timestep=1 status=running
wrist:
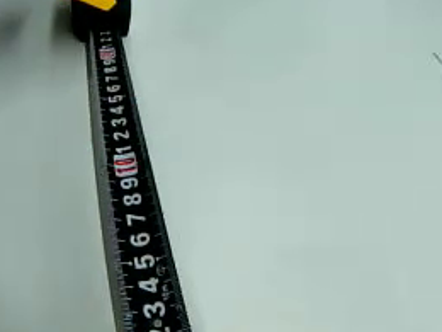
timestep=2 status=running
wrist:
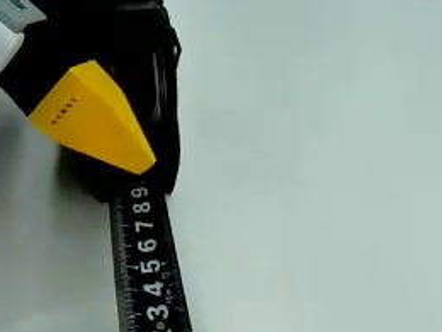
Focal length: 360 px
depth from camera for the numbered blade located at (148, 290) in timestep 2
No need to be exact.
About 125 mm.
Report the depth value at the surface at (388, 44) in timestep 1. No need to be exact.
About 311 mm.
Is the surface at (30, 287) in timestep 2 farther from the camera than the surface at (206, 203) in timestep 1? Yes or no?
No.
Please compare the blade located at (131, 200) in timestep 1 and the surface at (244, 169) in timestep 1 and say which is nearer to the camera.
The blade located at (131, 200) in timestep 1.
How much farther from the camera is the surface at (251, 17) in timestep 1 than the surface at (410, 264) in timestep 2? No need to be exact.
135 mm.
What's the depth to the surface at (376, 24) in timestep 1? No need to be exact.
About 337 mm.
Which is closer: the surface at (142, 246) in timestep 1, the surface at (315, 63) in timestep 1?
The surface at (142, 246) in timestep 1.
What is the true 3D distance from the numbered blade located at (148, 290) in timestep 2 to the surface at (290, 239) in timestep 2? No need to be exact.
About 71 mm.
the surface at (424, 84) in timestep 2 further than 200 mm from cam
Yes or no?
Yes.
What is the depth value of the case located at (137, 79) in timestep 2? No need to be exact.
About 145 mm.
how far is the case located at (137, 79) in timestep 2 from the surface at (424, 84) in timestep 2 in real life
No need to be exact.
About 269 mm.
